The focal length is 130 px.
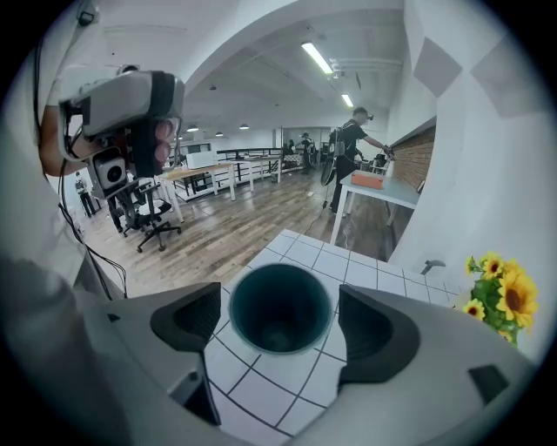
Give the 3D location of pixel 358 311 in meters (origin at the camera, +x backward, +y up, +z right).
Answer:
(-0.061, -0.054, 0.048)

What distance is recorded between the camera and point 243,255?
131.8 cm

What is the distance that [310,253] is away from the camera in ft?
1.05

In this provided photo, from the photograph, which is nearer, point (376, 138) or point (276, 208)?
point (276, 208)

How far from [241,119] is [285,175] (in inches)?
124.57

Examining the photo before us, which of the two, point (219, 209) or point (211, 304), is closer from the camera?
point (211, 304)

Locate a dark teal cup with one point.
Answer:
[279,325]

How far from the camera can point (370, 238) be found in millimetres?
1592

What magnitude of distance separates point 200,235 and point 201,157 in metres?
1.29

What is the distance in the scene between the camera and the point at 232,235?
1.60 m

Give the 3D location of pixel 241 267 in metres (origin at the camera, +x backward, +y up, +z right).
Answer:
(-1.183, -0.456, -0.337)

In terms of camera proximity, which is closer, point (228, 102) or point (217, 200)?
point (217, 200)

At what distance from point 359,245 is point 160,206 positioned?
2467 mm

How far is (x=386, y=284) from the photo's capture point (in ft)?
0.71

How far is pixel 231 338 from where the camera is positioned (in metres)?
0.17

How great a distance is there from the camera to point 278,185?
3.49m

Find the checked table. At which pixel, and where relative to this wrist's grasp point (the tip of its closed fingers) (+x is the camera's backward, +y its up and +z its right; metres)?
(331, 262), offset (-0.182, -0.048, 0.136)

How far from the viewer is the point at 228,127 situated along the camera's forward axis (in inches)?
184.93

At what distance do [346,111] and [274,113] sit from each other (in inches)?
118.10
